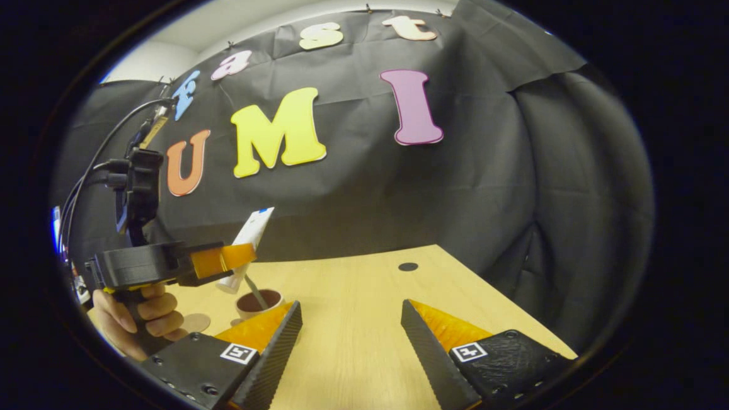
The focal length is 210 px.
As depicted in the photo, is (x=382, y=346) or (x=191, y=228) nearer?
(x=382, y=346)

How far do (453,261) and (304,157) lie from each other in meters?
0.56

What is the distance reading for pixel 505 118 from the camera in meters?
0.52

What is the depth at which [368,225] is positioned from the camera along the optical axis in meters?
0.63

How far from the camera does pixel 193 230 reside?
60.2cm

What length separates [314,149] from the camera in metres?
0.60

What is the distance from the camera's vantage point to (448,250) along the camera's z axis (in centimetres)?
63.2

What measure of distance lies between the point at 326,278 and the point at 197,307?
37.9 centimetres

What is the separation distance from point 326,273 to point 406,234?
0.939 ft

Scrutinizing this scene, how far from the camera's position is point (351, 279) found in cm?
47.9

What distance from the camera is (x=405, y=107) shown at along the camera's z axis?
0.54 meters

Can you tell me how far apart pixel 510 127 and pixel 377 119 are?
48.5cm

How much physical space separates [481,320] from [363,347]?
203mm

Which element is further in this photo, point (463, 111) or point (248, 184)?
point (248, 184)

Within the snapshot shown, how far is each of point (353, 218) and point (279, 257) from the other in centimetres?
31.8

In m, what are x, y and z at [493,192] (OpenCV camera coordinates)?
(0.427, -0.054, 0.568)

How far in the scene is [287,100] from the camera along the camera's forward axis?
58.9cm

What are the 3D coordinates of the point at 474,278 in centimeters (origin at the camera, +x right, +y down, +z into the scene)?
(25.7, 18.5, 38.6)

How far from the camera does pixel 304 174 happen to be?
60.7 cm

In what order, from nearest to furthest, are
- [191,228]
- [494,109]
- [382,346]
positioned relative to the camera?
[382,346], [494,109], [191,228]

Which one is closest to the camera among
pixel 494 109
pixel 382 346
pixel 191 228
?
pixel 382 346

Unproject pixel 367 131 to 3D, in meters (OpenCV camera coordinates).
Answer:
(0.012, -0.252, 0.574)

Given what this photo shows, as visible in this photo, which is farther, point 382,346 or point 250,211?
point 250,211
